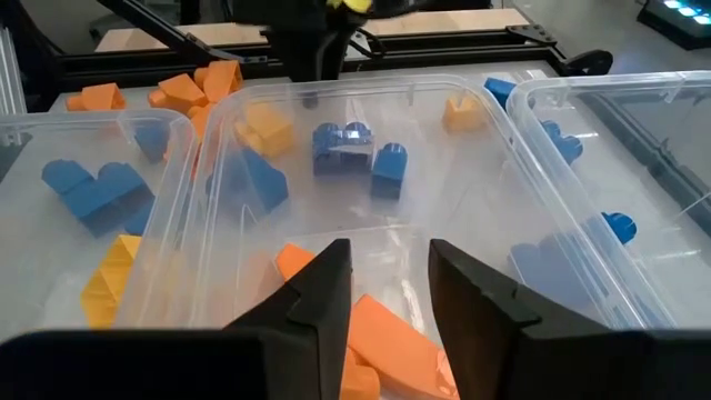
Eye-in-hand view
Counting everything to the gripper's left as seen by the camera, is the open-ended orange block at (179, 95) one of the things counted?
yes

If a tool sweeps the blue block at (64, 173) leftward in the camera image, does the blue block at (64, 173) get closer to the open-ended orange block at (179, 95)?
no

Which statement about distance from the camera is false: the yellow block at (102, 292) is nearer or the open-ended orange block at (179, 95) is nearer?
the open-ended orange block is nearer

Flicking between left and right images of a stereo camera here, which would appear to jump more: the yellow block at (102, 292) or the open-ended orange block at (179, 95)?
the yellow block

Which image half, right or left, should the arm drop a lid in so it is on the other side from the yellow block at (102, 292)?
right

